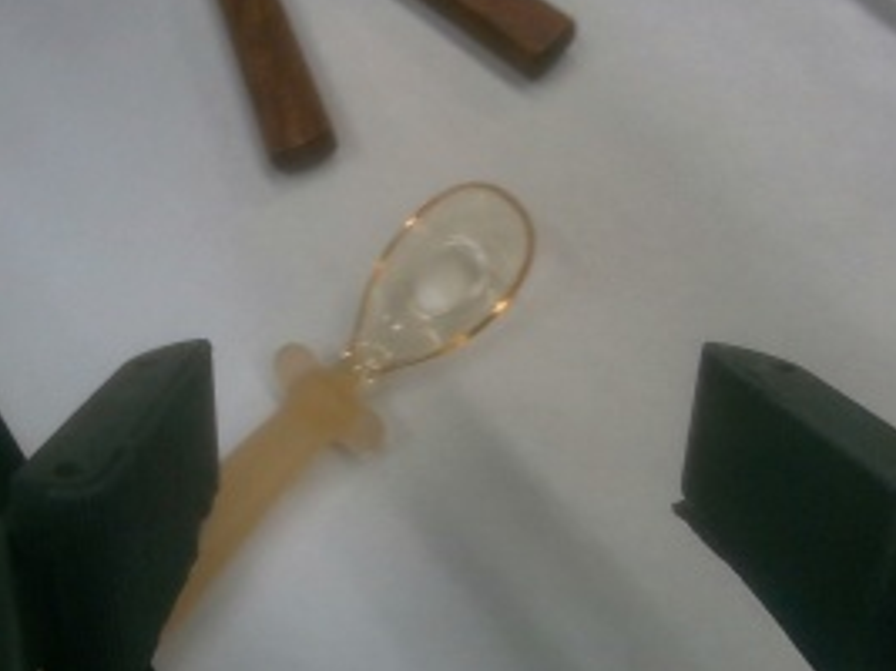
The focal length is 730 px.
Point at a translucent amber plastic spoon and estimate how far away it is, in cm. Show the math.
Position in the image: (451, 263)
Edge pixels: (280, 355), (371, 444)
Size in pixels = sqrt((371 - 280)^2 + (444 - 355)^2) = 127 px
Real size: about 2.7 cm
Depth = focal length * real size / size in pixels = 730 * 2.7 / 127 = 15.5 cm
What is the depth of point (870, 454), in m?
0.071
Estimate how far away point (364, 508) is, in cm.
14.8
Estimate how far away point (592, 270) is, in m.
0.161
